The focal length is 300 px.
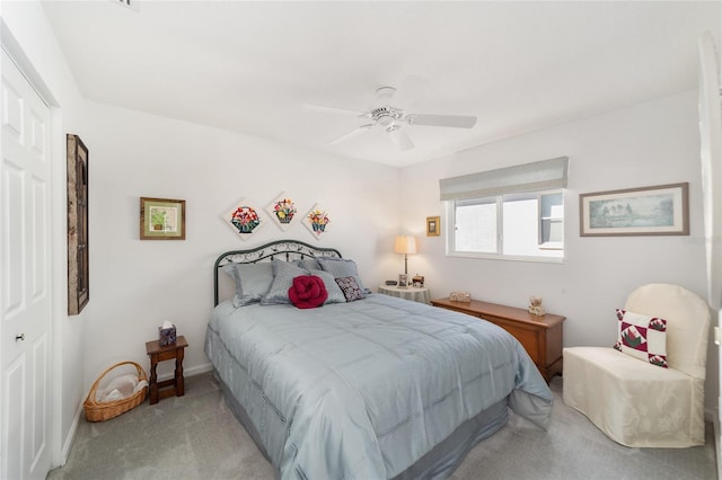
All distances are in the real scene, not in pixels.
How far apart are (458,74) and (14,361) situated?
2.91m

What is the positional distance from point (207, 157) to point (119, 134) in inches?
28.4

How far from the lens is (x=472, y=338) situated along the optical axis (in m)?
2.04

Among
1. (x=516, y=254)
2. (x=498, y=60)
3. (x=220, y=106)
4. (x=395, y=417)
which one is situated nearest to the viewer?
(x=395, y=417)

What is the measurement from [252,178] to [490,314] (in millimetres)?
3002

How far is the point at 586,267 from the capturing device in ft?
9.73

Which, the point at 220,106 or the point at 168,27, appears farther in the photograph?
the point at 220,106

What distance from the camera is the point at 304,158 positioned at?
3.85 metres

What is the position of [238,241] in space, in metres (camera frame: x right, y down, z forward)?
(-1.36, 0.02, 3.37)

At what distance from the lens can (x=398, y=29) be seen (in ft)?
5.62

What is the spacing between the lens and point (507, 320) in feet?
10.1

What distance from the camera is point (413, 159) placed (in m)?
4.45

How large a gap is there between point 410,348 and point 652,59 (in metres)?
2.47

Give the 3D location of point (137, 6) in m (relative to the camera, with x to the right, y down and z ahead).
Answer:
(-1.13, -1.18, 1.53)

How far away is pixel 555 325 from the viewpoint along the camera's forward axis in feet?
9.60

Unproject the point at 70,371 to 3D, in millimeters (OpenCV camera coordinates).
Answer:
(-2001, 905, 2096)

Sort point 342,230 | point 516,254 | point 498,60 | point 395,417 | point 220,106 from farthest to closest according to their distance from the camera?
point 342,230, point 516,254, point 220,106, point 498,60, point 395,417

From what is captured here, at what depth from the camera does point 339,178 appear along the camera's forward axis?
4195 millimetres

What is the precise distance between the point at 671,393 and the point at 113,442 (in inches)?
147

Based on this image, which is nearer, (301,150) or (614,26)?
(614,26)

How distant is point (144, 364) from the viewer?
2852 mm

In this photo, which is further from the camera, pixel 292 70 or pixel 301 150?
pixel 301 150

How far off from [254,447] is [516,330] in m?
2.53
